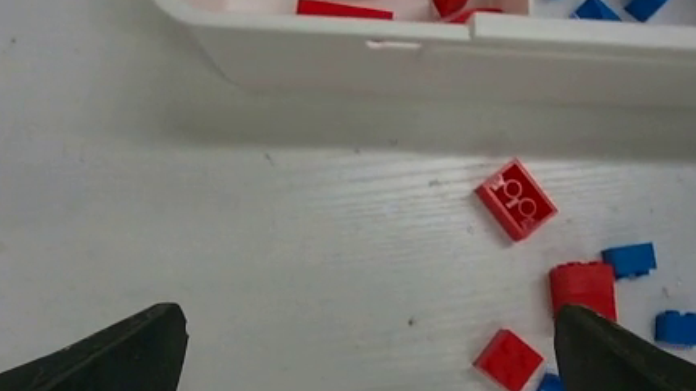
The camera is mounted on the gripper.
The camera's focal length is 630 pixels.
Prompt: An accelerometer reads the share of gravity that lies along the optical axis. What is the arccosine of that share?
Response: approx. 12 deg

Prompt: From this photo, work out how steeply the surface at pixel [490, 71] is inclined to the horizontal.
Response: approx. 84 deg

